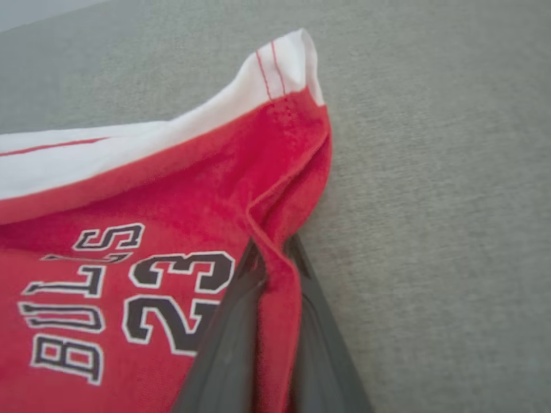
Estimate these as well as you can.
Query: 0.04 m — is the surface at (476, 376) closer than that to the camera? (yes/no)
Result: no
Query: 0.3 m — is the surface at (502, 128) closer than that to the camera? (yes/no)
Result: yes
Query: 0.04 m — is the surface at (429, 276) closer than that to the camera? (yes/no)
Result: no
